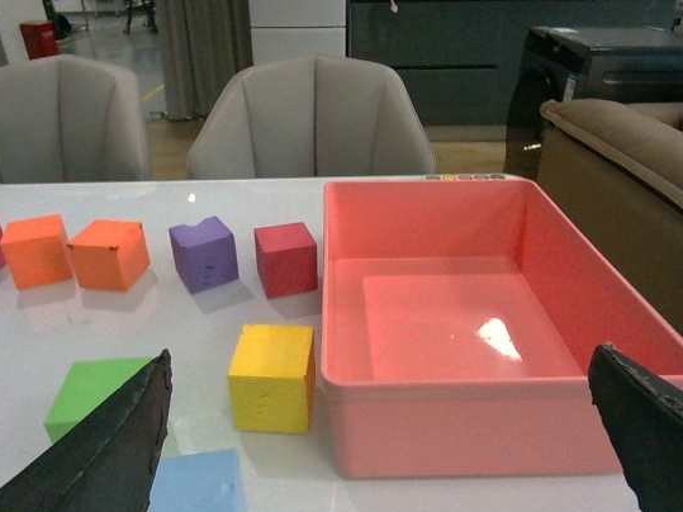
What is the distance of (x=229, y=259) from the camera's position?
0.580 meters

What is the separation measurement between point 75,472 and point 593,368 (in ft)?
0.304

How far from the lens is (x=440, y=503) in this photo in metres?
0.359

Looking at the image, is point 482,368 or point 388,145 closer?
point 482,368

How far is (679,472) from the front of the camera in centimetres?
8.0

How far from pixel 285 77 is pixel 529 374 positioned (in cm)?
79.7

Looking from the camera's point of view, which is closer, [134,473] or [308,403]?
[134,473]

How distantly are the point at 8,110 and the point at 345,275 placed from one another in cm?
90.0

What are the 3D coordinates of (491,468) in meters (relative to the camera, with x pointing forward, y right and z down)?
(0.368, 0.107, 0.153)

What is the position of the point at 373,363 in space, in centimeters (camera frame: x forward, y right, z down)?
(47.9, 2.9, 10.1)

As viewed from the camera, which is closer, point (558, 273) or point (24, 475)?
point (24, 475)

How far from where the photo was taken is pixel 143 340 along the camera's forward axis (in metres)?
0.506

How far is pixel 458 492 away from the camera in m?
0.367

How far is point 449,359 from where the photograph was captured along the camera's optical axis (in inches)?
19.02

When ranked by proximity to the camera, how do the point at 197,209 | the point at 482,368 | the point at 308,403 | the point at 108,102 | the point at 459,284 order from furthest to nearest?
the point at 108,102
the point at 197,209
the point at 459,284
the point at 482,368
the point at 308,403

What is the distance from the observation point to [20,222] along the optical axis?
59.0 centimetres

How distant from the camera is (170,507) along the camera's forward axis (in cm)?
28.4

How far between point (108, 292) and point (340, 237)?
0.922 ft

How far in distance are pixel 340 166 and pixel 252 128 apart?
20.1cm

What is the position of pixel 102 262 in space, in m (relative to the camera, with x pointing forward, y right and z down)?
(0.558, -0.271, 0.008)

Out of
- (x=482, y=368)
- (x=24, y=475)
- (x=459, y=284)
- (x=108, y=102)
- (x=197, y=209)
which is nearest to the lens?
(x=24, y=475)

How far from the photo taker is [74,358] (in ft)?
1.582

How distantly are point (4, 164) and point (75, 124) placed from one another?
0.201 metres
